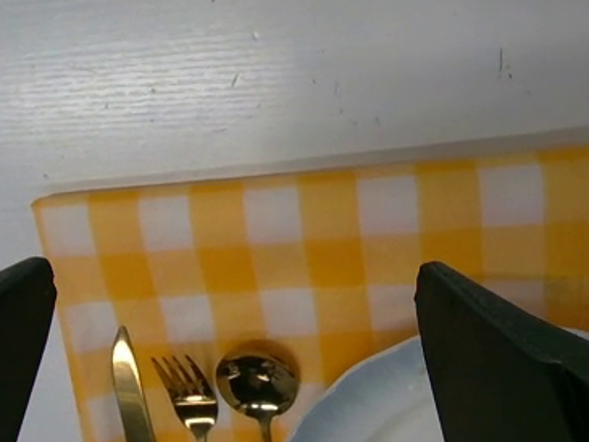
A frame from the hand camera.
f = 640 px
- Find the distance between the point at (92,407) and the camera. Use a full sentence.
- From the lens, the point at (92,407) is about 33 centimeters away.
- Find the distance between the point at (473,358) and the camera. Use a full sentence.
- From the lens, the point at (473,358) is about 11 centimeters away.
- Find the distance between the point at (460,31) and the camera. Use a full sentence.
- From the lens, the point at (460,31) is about 27 centimeters away.
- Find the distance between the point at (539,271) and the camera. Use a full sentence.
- From the lens, the point at (539,271) is about 28 centimeters away.
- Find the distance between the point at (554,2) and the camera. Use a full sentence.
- From the lens, the point at (554,2) is about 26 centimeters away.
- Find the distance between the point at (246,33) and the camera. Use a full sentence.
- From the lens, the point at (246,33) is about 28 centimeters away.
